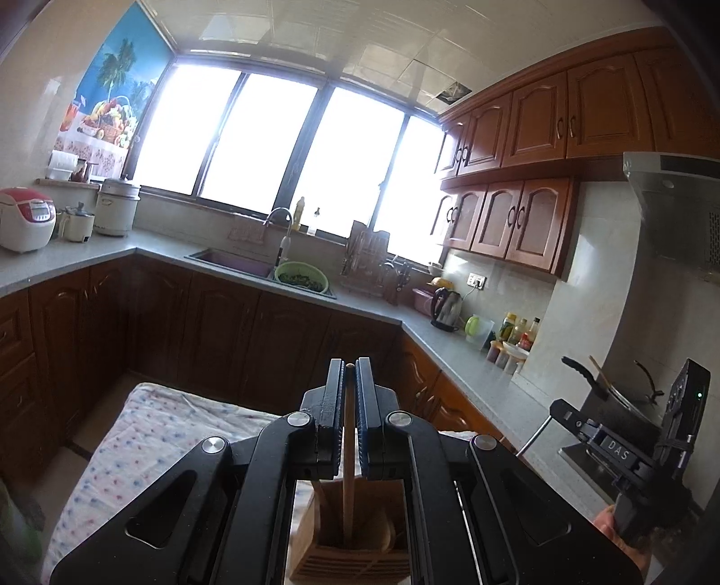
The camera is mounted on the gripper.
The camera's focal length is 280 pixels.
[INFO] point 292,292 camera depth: 126.9 cm
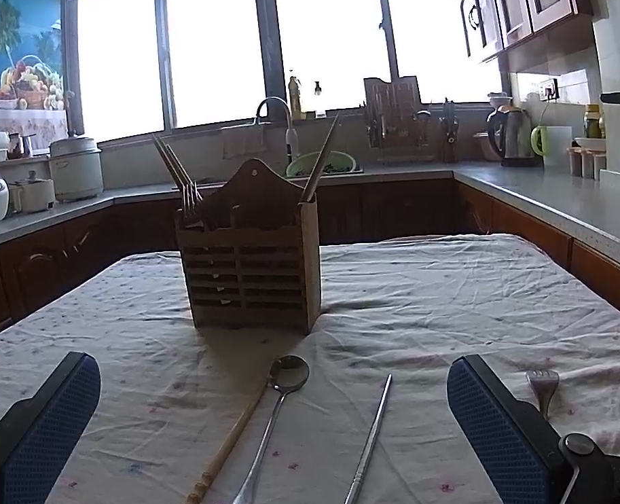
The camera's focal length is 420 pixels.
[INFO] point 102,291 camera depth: 61.0 cm
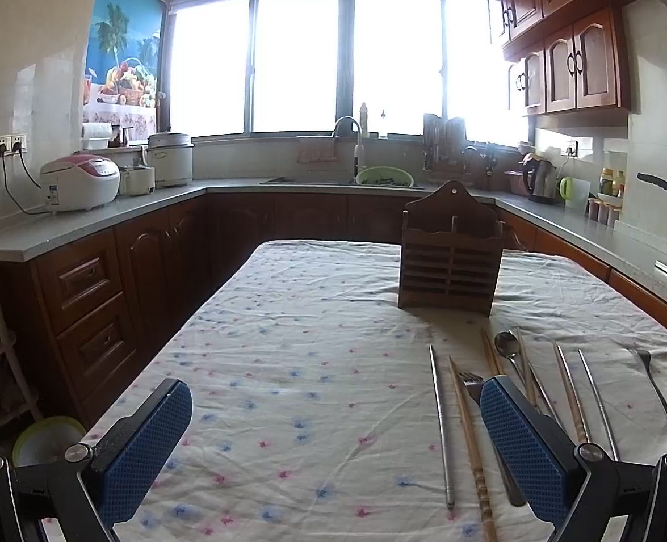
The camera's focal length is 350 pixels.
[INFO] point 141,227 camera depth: 115.4 cm
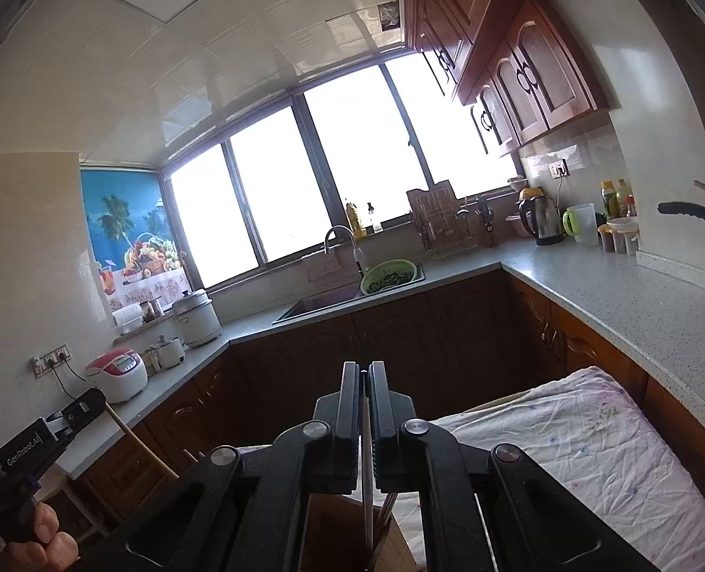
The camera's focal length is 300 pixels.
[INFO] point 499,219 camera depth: 150.1 cm
